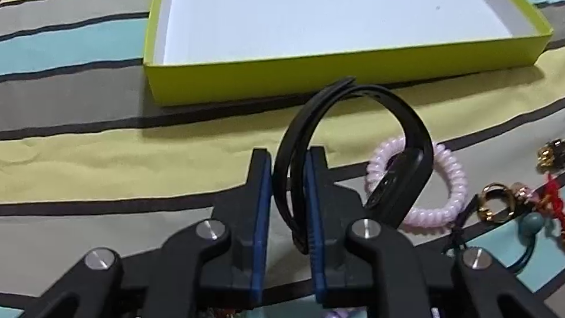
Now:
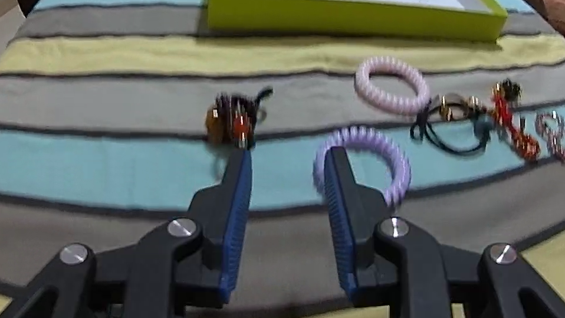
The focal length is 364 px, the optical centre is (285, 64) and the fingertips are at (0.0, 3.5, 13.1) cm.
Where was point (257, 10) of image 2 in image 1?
[217, 77]
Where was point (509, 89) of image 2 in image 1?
[558, 153]
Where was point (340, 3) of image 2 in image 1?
[338, 57]
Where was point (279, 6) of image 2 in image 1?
[246, 69]
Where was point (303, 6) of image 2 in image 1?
[283, 68]
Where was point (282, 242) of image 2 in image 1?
out of view
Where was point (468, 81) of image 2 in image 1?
[509, 146]
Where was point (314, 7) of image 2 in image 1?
[299, 66]
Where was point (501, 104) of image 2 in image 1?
[549, 181]
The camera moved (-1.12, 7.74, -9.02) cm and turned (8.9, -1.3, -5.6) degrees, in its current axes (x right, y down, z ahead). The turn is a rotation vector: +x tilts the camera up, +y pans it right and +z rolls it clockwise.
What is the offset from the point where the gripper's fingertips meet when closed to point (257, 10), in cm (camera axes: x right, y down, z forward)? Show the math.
Same point in image 1: (217, 77)
Lens distortion: small
Without the rotation = (217, 77) rotated by (-8.9, 1.3, 5.6) degrees = (221, 128)
Shift in y = 128 - 10 = 118 px
Pixels from centre = 128 - 64 = 64 px
Depth = (focal length × move down - pixels from centre × move ahead) / shift = (364 × 7.74 - 64 × (-9.02)) / 118 = (2817.36 - (-577.28)) / 118 = 3394.64 / 118 = 28.8 cm
Right of the camera ≈ -2.3 cm
Down from the camera ≈ -4.4 cm
From the fingertips = (right, down, depth) - fingertips = (-2.3, -4.4, 28.8) - (0.0, 3.5, 13.1) = (-2.3, -7.9, 15.7) cm
Between the fingers? no
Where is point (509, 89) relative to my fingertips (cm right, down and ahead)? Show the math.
Same point in image 1: (558, 153)
Lens distortion: too large to triangulate
Estimated depth ≈ 24.6 cm
Right of the camera ≈ 17.5 cm
Down from the camera ≈ 2.0 cm
From the fingertips = (right, down, depth) - fingertips = (17.5, 2.0, 24.6) - (0.0, 3.5, 13.1) = (17.5, -1.5, 11.5) cm
Between the fingers? no
